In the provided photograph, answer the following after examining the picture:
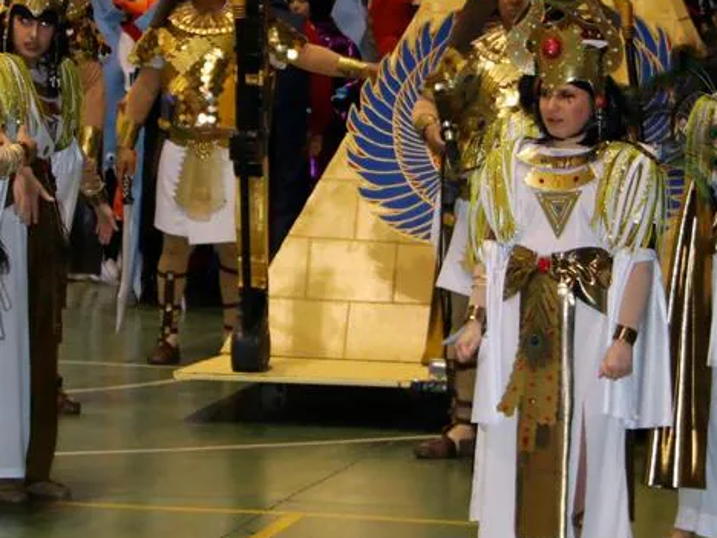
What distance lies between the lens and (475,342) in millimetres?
6688

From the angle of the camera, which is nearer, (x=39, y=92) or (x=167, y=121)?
(x=39, y=92)

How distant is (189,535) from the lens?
26.1 ft

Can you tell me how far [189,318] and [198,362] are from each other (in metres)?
2.78

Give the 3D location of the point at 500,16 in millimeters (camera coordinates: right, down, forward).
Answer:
(530, -946, 9408)

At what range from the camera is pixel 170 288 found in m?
11.8

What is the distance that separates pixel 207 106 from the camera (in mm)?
11413

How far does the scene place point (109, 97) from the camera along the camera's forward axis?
1517 cm

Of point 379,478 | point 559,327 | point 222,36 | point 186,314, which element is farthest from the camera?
point 186,314

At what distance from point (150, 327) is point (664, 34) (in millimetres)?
4025

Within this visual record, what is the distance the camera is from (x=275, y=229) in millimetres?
13241

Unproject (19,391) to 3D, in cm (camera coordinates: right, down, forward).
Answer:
(-113, 41, 838)

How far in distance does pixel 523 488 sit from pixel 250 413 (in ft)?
12.9

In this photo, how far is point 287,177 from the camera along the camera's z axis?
13.3 m

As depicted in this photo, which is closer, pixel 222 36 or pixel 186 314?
pixel 222 36

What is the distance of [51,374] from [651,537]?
2066 millimetres

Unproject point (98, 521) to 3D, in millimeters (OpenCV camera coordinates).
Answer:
(-837, 814, 8150)

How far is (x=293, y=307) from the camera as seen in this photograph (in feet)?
34.4

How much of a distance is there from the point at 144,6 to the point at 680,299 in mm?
8054

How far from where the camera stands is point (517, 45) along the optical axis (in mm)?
7052

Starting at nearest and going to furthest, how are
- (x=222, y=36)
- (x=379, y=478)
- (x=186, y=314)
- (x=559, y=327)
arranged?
1. (x=559, y=327)
2. (x=379, y=478)
3. (x=222, y=36)
4. (x=186, y=314)

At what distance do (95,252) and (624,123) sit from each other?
7570 millimetres
